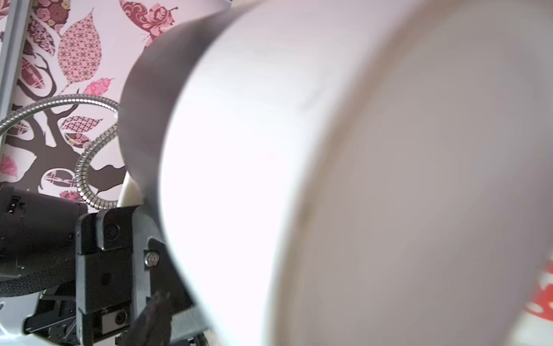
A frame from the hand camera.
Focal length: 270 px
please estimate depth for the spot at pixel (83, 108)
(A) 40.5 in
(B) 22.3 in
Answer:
B
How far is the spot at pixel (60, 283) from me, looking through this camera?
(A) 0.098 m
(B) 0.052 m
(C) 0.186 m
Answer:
C
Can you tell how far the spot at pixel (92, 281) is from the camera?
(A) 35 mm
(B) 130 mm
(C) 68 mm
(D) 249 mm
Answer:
B
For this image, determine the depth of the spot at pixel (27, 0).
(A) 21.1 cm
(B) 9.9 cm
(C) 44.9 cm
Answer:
C
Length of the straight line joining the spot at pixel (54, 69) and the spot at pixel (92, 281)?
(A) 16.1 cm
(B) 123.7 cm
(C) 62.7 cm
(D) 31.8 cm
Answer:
C
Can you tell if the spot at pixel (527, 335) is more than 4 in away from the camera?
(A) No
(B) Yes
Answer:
B
